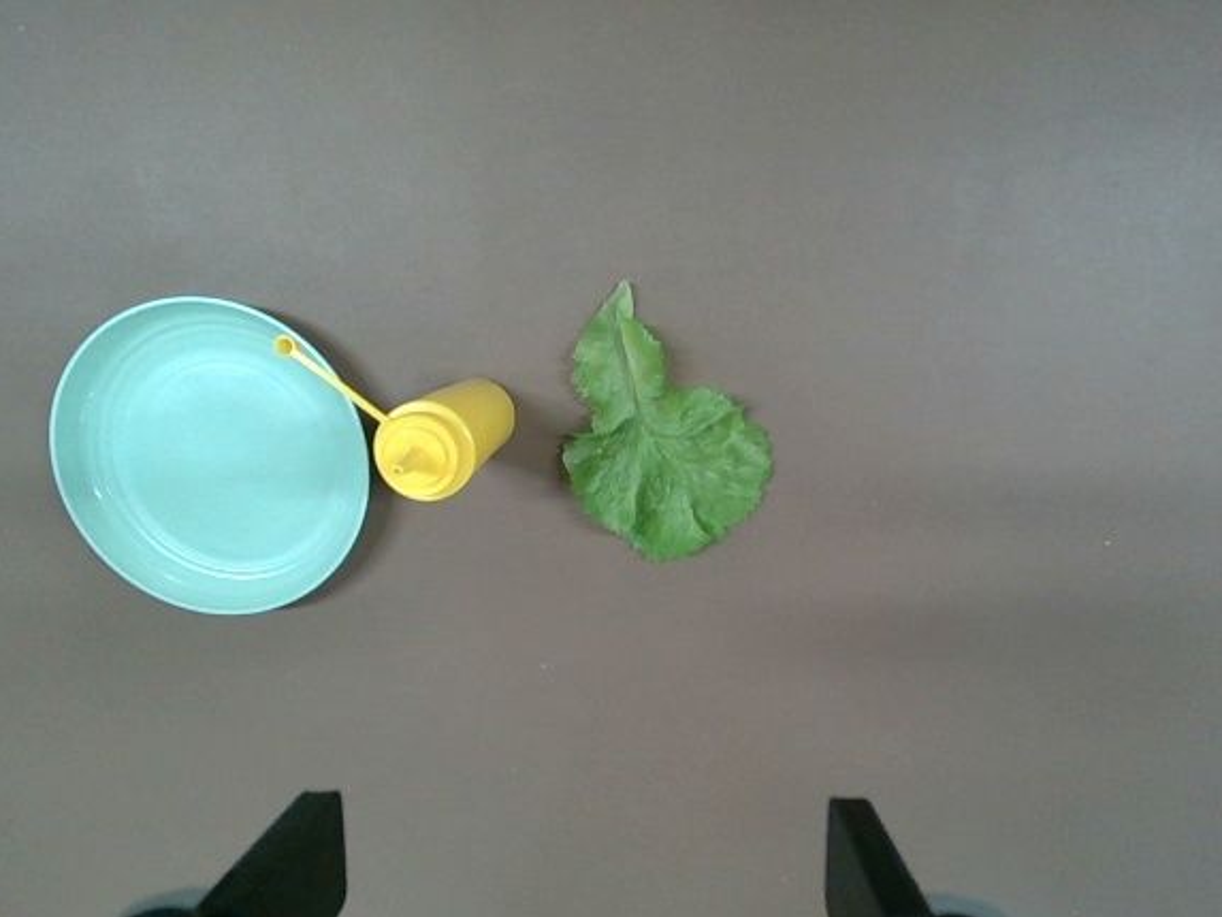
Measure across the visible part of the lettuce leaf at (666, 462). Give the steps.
Actual size ≈ 14.1 cm
Edge pixels: (576, 363), (727, 529)
Apparent size = √((727 − 576)² + (529 − 363)²) = 224 px
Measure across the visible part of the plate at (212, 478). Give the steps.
Actual size ≈ 19.9 cm
Edge pixels: (120, 314), (296, 598)
Apparent size = √((296 − 120)² + (598 − 314)²) = 334 px
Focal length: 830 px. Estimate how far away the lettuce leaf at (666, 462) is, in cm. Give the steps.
Distance = focal length × actual size / apparent size = 830 × 14.1 / 224 = 52.2 cm
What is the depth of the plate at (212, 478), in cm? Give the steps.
Distance = focal length × actual size / apparent size = 830 × 19.9 / 334 = 49.5 cm
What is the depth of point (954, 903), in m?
0.594
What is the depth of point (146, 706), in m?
0.572
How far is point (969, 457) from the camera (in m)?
0.521
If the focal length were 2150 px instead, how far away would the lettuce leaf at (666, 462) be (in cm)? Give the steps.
Distance = focal length × actual size / apparent size = 2150 × 14.1 / 224 = 135.3 cm
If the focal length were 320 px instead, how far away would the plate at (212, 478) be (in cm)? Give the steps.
Distance = focal length × actual size / apparent size = 320 × 19.9 / 334 = 19.1 cm
